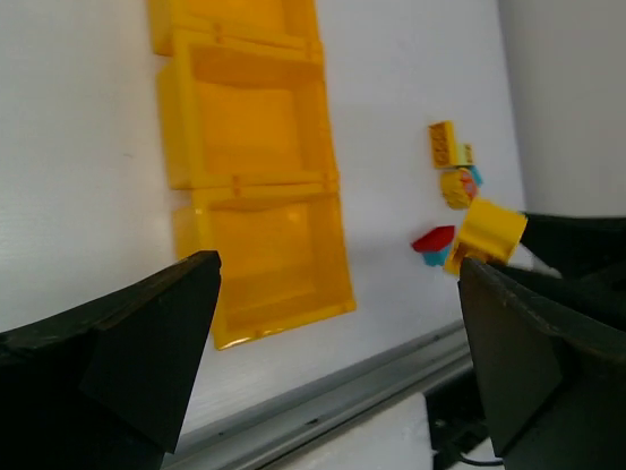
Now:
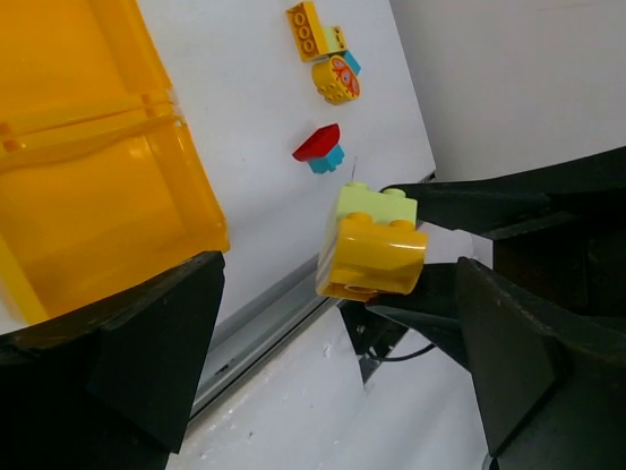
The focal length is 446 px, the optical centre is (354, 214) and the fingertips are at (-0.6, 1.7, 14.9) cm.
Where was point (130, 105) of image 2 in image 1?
[313, 179]
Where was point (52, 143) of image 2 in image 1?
[259, 195]
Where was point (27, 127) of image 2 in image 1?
[248, 181]
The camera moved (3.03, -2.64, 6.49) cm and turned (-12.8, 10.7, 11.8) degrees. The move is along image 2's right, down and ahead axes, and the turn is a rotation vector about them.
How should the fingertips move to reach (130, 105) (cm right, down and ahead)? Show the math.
Same point in image 1: (313, 179)
Lens distortion: small
Corrected for the turn = (313, 179) rotated by (12.8, -10.7, -11.8) degrees = (205, 91)
Disparity in x = 205 − 130 = 75 px
Pixels from centre = 205 − 354 = -149 px
Depth = (focal length × move right − pixels from centre × move ahead) ÷ disparity = (446 × 3.03 − (-149) × 6.49) ÷ 75 = (1351.38 − (-967.01)) ÷ 75 = 2318.39 ÷ 75 = 30.9 cm
Right of the camera ≈ -15.7 cm
Down from the camera ≈ -7.6 cm
From the fingertips = (right, down, depth) − fingertips = (-15.7, -7.6, 30.9) − (-0.6, 1.7, 14.9) = (-15.1, -9.3, 16.0) cm
Would closing now pinch that exact spot? no
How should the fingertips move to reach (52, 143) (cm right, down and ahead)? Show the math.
Same point in image 1: (259, 195)
Lens distortion: small
Corrected for the turn = (259, 195) rotated by (12.8, -10.7, -11.8) degrees = (150, 120)
Disparity in x = 150 − 52 = 98 px
Pixels from centre = 150 − 354 = -204 px
Depth = (focal length × move right − pixels from centre × move ahead) ÷ disparity = (446 × 3.03 − (-204) × 6.49) ÷ 98 = (1351.38 − (-1323.96)) ÷ 98 = 2675.34 ÷ 98 = 27.3 cm
Right of the camera ≈ -18.8 cm
Down from the camera ≈ -4.4 cm
From the fingertips = (right, down, depth) − fingertips = (-18.8, -4.4, 27.3) − (-0.6, 1.7, 14.9) = (-18.2, -6.1, 12.4) cm
Would closing now pinch that exact spot? no
